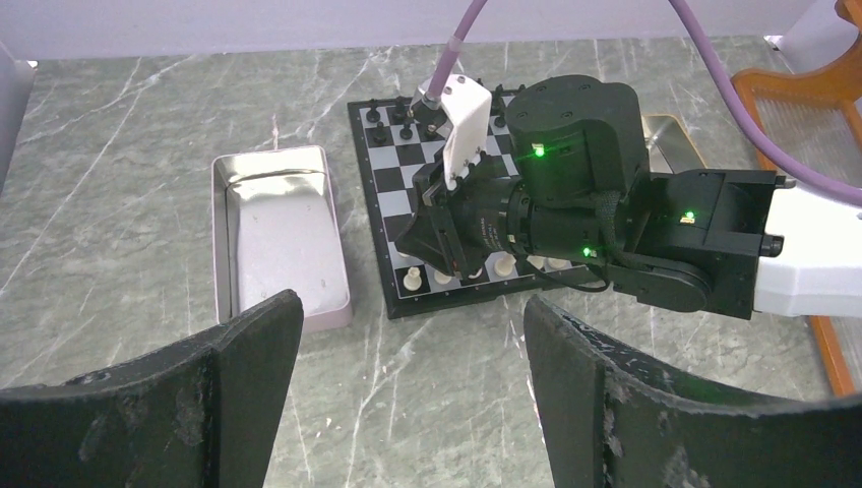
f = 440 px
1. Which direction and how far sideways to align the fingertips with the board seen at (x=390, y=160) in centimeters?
From here, 4.3 centimeters to the left.
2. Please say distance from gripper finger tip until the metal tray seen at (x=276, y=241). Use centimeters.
The metal tray seen at (x=276, y=241) is 35.5 centimeters away.
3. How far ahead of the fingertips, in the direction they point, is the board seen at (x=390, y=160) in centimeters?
The board seen at (x=390, y=160): 32.4 centimeters.
